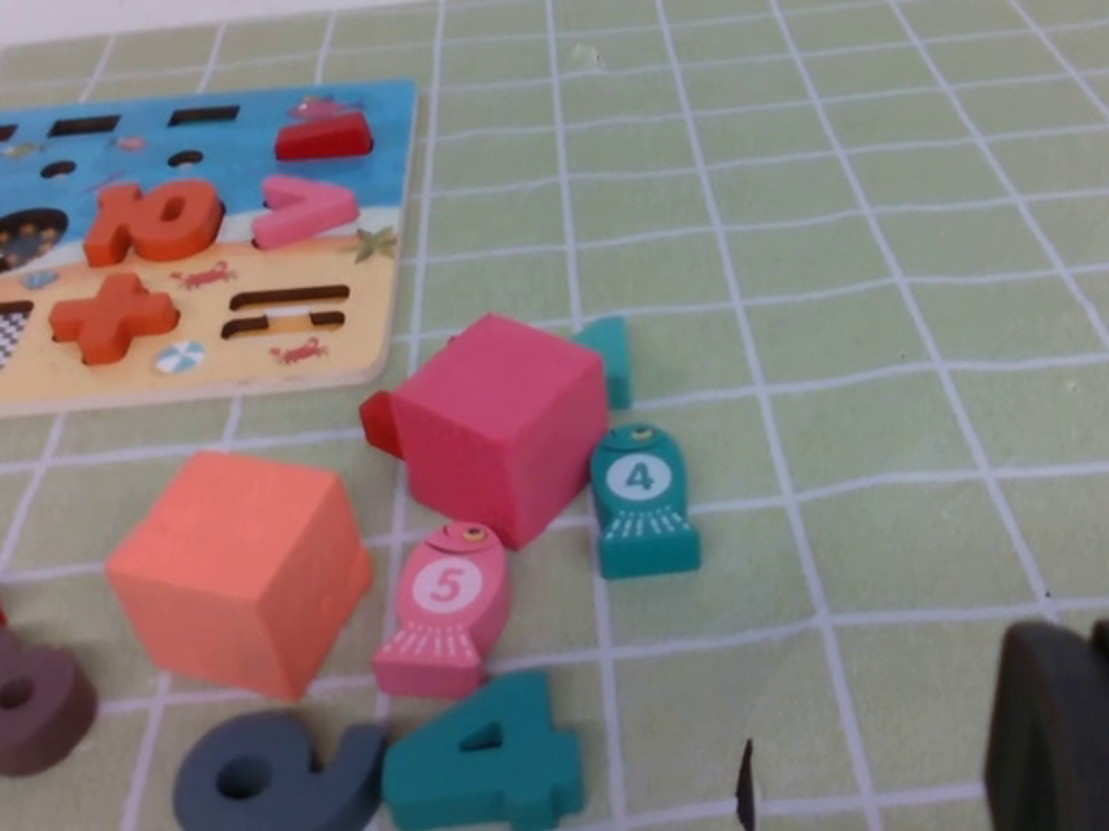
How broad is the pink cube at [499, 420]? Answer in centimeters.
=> 5.3 centimeters
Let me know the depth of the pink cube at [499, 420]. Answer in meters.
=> 0.284 meters
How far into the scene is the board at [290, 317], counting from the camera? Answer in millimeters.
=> 378 millimeters
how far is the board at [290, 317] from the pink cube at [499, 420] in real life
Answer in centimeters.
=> 12.4 centimeters
